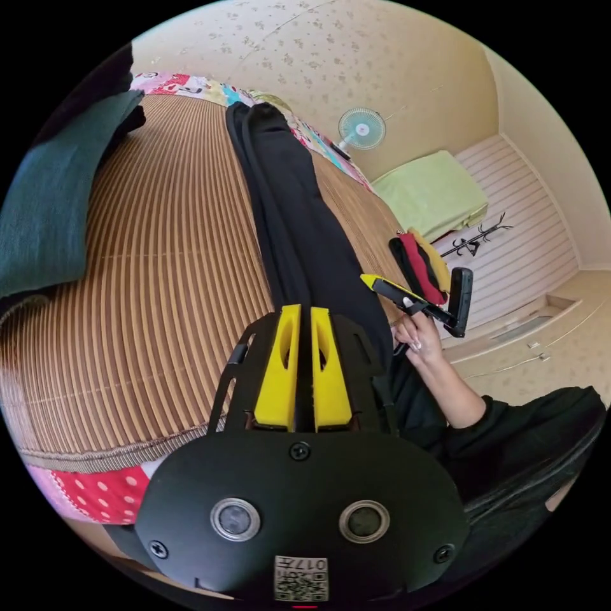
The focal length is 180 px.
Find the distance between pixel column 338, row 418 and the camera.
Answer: approximately 6.2cm
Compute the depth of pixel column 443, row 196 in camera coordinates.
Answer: approximately 155.3cm
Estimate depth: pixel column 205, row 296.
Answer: approximately 16.3cm
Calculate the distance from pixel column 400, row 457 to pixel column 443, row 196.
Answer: approximately 264.6cm
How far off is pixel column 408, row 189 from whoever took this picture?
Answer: approximately 176.1cm
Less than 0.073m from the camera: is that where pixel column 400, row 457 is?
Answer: yes
